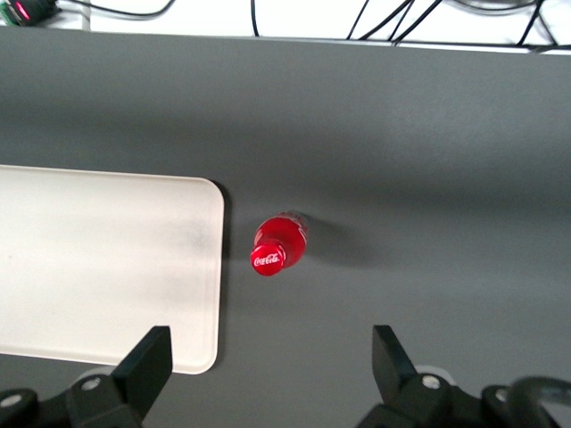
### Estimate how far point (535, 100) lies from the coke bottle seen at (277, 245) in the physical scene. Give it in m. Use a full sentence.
The distance separating the coke bottle seen at (277, 245) and point (535, 100) is roughly 0.379 meters.

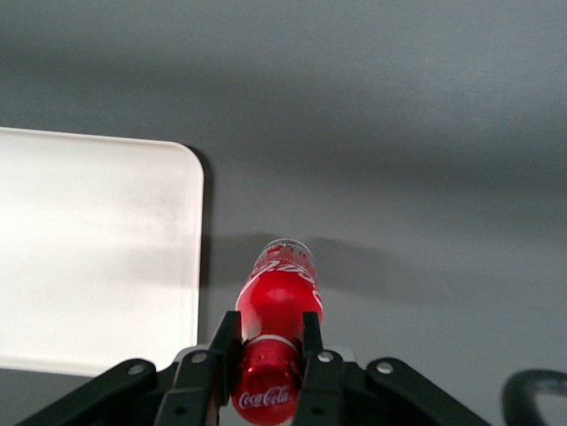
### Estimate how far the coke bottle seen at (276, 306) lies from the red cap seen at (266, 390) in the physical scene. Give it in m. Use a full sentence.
The distance separating the red cap seen at (266, 390) and the coke bottle seen at (276, 306) is roughly 0.051 meters.

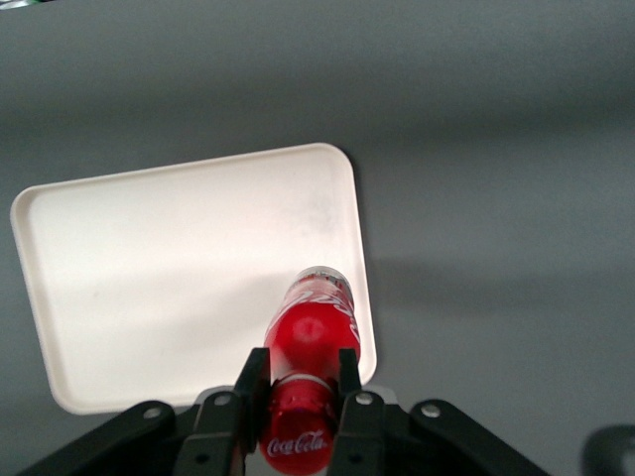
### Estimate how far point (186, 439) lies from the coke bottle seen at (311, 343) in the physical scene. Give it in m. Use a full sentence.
The distance separating the coke bottle seen at (311, 343) and point (186, 439) is roughly 0.085 meters.

